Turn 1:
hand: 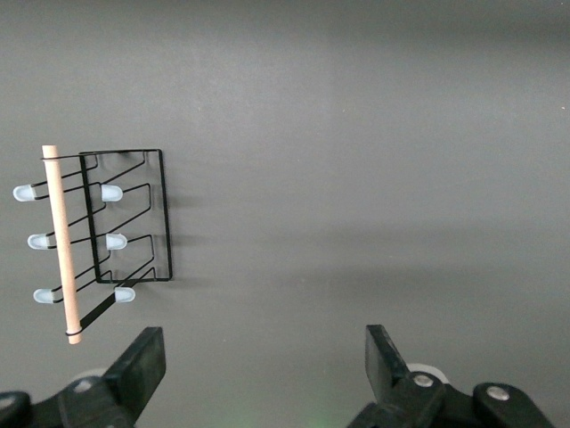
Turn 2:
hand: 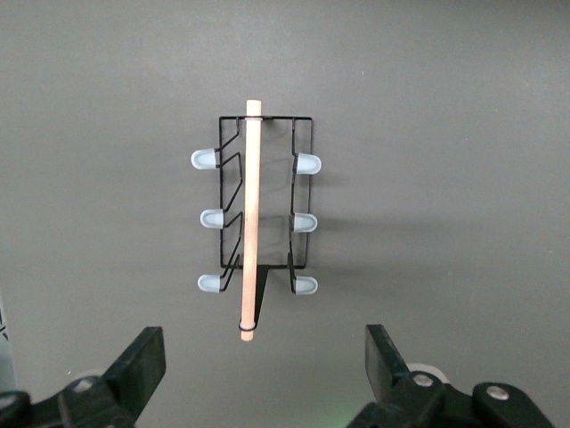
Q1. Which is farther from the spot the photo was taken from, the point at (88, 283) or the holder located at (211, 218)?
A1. point at (88, 283)

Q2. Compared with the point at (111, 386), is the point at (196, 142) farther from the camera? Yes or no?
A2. yes

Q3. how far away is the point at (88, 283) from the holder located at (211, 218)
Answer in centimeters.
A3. 31.6

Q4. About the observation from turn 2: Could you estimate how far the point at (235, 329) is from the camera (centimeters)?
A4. 56.4

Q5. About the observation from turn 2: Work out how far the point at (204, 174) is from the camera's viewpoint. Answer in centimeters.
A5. 50.6

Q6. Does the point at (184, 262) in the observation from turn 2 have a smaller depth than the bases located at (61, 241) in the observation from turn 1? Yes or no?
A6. no

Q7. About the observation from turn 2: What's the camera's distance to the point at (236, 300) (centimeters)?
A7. 55.2

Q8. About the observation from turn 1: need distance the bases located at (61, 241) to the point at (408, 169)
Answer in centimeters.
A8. 50.6

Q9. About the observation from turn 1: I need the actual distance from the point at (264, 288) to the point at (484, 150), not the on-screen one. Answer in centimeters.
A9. 43.2

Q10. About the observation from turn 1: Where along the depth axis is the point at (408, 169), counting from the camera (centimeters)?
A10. 56.4

